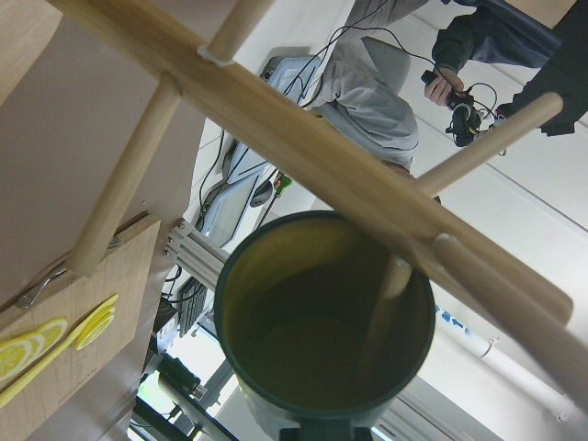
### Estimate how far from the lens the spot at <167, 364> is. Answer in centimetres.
145.1

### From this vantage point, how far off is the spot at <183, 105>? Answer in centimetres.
44.4

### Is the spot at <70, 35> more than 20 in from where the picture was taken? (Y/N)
N

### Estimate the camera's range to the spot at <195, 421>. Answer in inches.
49.7

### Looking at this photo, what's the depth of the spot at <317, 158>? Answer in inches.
6.3

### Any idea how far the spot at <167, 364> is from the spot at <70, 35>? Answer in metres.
1.354

